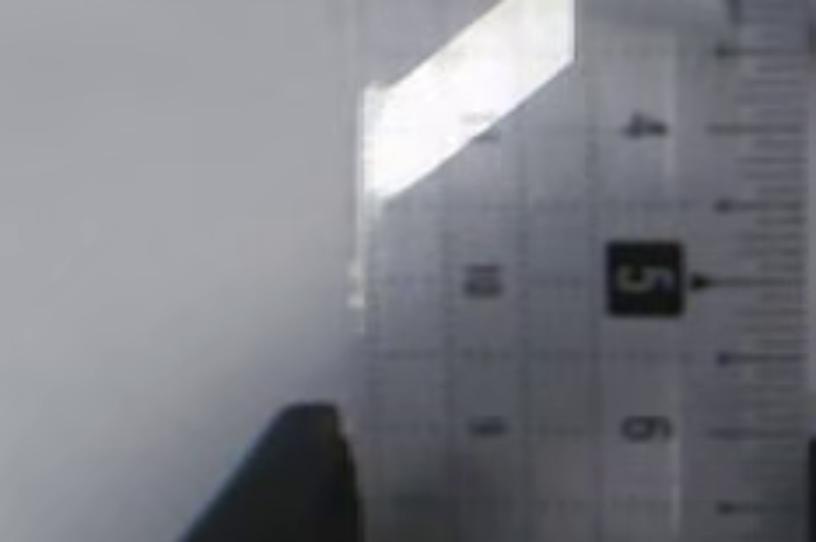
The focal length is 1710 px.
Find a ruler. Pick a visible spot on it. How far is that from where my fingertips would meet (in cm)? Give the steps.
Where the fingertips would meet: at (576, 457), depth ≈ 12.1 cm
Ruler: at (576, 131), depth ≈ 11.4 cm
Forward = object depth - fingertip depth = 11.4 - 12.1 = -0.7 cm
Right of the fingertips ≈ 0.0 cm
Down from the fingertips ≈ -2.3 cm
Straight-line distance = sqrt(forward^2 + right^2 + down^2) = sqrt((-0.7)^2 + 0.0^2 + (-2.3)^2) = 2.4 cm
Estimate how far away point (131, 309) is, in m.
0.127
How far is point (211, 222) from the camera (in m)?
0.126
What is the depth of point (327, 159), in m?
0.125
